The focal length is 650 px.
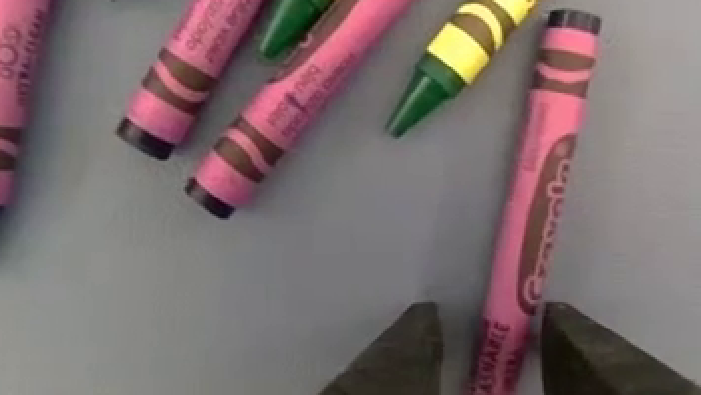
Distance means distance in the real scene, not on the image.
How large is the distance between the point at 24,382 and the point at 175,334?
24mm

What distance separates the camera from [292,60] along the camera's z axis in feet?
0.318

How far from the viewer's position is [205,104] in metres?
0.101

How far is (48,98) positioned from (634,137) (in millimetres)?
91

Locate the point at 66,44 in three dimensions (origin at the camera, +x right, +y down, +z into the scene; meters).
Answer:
(-0.041, -0.022, 0.100)

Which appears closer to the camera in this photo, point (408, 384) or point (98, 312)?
point (408, 384)

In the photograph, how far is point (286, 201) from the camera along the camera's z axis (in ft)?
0.341

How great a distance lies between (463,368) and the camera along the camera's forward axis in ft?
0.351

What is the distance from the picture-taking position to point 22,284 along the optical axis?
0.346 feet

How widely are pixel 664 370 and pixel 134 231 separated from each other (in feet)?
0.260

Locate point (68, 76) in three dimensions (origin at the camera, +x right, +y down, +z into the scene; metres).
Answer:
(-0.041, -0.018, 0.101)

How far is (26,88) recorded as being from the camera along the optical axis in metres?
0.097

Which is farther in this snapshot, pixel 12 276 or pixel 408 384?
pixel 12 276

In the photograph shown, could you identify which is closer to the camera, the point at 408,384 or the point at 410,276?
the point at 408,384

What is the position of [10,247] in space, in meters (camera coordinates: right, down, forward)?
(-0.051, 0.008, 0.105)

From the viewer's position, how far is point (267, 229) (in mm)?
104

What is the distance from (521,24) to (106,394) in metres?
0.089

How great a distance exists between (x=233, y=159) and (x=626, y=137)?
0.063m

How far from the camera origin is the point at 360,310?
0.106 meters

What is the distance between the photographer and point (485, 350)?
102mm

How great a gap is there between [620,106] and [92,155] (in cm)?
8.3
